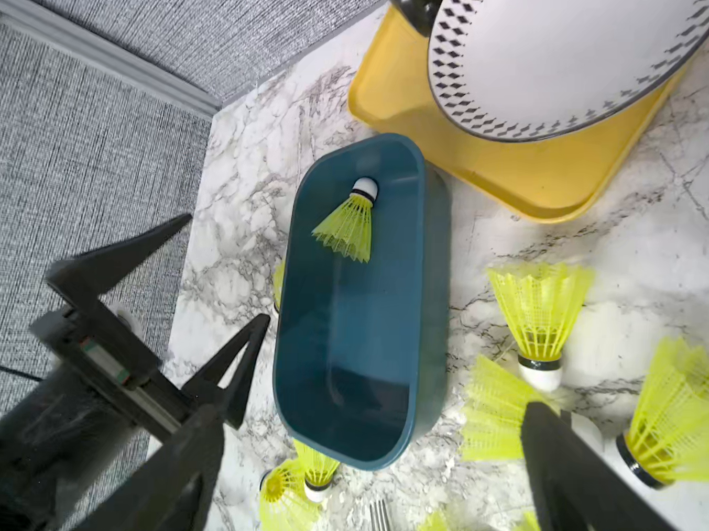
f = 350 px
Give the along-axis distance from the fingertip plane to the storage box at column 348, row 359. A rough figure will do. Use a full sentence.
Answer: Looking down the gripper's axis, the fingertips are behind the storage box at column 348, row 359 by 8 in.
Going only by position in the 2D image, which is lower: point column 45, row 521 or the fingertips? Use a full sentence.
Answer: Point column 45, row 521 is lower in the 2D image.
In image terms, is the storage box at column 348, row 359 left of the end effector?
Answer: yes
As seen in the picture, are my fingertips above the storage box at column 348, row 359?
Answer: No.
